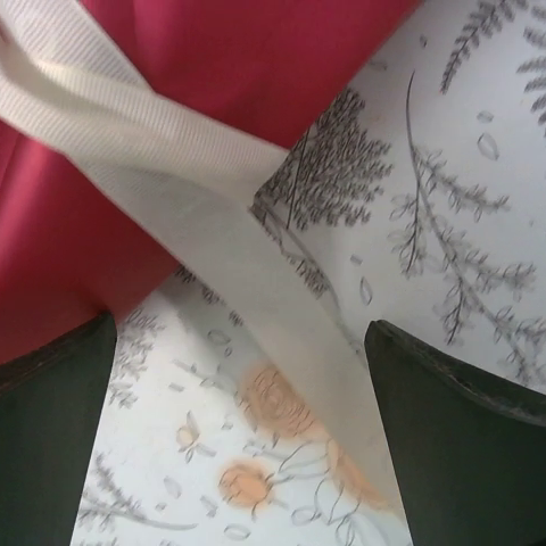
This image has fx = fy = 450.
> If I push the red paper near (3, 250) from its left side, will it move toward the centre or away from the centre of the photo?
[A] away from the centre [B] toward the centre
B
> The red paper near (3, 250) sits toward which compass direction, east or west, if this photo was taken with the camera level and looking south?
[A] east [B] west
A
